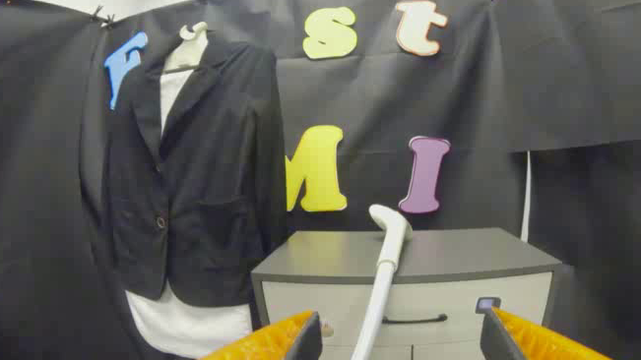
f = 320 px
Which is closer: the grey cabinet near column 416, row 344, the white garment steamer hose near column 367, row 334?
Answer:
The white garment steamer hose.
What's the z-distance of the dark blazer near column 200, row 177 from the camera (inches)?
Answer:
23.5 in.
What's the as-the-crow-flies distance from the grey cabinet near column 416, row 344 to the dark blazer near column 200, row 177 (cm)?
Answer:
52.6 cm.
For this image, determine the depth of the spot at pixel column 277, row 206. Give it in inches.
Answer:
25.5 in.
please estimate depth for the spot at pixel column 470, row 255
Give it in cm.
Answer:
53.1 cm.
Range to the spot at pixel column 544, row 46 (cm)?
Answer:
70.8 cm.
